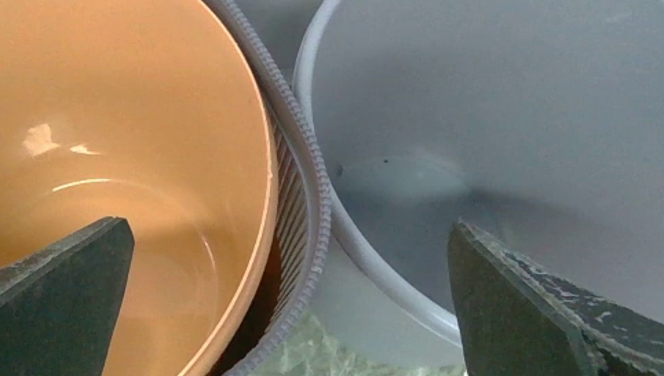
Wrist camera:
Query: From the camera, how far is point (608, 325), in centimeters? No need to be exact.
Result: 8 cm.
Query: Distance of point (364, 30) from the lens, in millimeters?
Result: 357 mm.
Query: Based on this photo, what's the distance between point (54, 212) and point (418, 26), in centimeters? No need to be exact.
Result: 31 cm.
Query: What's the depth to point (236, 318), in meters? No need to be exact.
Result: 0.22 m.
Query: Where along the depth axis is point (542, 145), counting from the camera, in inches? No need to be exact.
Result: 18 in.
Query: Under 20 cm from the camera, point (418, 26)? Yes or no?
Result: No.
